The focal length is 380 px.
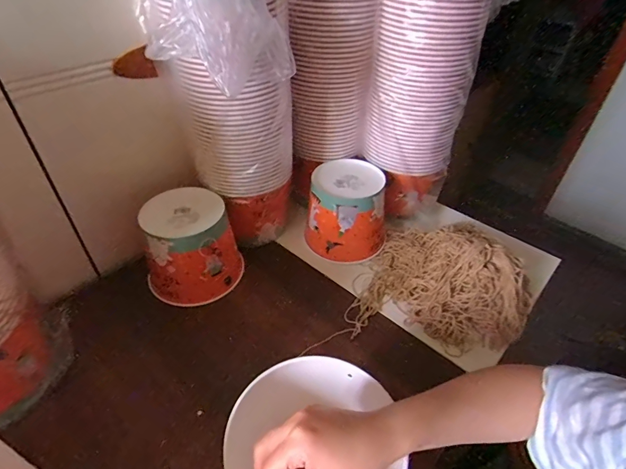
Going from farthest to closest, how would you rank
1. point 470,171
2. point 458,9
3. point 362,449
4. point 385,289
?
point 470,171
point 385,289
point 458,9
point 362,449

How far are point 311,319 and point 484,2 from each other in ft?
1.743

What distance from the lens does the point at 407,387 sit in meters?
0.553

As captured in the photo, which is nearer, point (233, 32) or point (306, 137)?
point (233, 32)

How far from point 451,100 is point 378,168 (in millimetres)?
167

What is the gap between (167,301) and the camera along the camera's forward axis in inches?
24.74

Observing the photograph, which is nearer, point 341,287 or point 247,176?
point 247,176

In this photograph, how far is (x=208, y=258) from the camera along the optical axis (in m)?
0.593

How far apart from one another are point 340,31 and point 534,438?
1.945ft

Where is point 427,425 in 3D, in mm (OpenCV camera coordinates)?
(95, 159, 316)

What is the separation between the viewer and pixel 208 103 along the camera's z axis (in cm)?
52.7

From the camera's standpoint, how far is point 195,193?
0.638m

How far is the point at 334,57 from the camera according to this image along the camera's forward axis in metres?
0.625

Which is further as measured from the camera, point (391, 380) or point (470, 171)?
point (470, 171)

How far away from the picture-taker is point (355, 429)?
0.960ft

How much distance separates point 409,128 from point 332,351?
15.77 inches

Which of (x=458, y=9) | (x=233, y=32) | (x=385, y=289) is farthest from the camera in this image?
(x=385, y=289)

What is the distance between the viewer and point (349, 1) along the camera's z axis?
56.8 cm

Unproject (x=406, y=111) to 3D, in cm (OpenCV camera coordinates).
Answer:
(16.0, -21.1, 65.4)

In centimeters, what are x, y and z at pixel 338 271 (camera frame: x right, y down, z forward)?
(4.7, 6.8, 69.7)

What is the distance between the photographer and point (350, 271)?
698mm

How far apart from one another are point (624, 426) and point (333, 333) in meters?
0.371

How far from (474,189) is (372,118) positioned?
32.6 cm
